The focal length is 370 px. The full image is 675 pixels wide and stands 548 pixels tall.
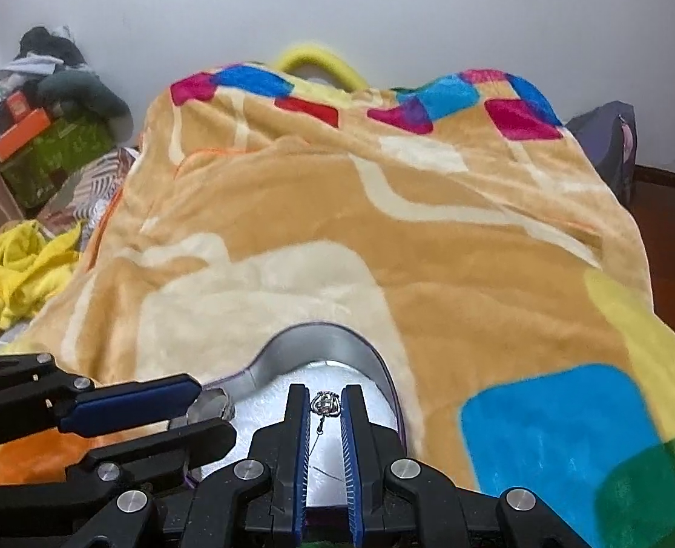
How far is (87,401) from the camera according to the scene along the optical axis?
10.6 centimetres

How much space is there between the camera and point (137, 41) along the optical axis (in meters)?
1.213

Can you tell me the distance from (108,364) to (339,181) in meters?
0.222

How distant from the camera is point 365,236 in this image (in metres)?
0.256

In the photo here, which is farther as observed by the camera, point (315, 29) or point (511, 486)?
point (315, 29)

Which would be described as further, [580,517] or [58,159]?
[58,159]

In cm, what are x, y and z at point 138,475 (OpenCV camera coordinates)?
(-5.9, 5.9, 8.8)

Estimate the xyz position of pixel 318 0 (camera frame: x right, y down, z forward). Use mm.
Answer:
(-50, -982, 1074)

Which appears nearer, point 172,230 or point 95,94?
point 172,230

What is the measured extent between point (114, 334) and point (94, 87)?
163.5cm

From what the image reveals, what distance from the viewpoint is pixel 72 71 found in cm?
116.1

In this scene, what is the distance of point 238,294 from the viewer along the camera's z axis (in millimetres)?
248

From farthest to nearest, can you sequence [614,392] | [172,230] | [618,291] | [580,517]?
[172,230]
[618,291]
[614,392]
[580,517]

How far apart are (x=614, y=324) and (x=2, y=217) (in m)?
2.117

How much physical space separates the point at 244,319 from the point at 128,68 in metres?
1.691

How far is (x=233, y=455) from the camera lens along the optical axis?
135mm

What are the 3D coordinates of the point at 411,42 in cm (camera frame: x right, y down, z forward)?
(27.4, -83.5, 113.7)

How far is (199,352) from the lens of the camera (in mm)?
215

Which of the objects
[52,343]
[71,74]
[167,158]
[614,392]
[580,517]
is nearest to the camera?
[580,517]

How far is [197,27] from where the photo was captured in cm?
117.3

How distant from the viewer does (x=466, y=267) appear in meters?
0.230

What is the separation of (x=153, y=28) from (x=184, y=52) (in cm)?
19.0

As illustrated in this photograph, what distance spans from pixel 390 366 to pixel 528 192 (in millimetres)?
344
